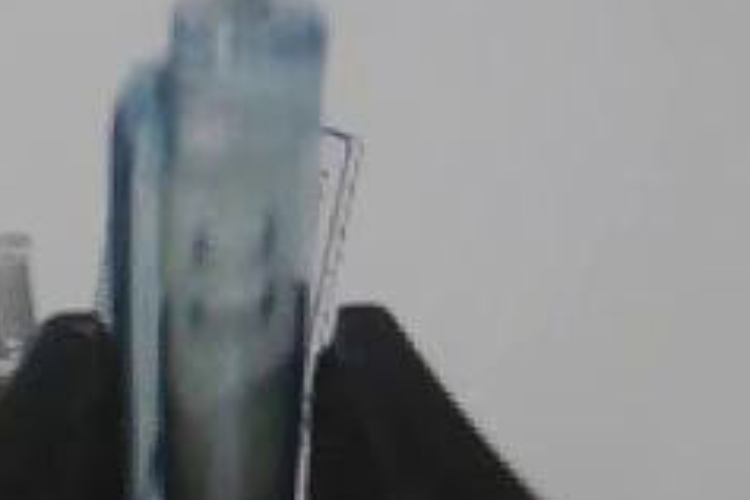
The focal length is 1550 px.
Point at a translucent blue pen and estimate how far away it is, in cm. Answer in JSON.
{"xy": [213, 128], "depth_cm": 10.2}
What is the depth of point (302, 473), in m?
0.12
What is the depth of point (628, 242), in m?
0.41
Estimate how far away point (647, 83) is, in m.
0.47
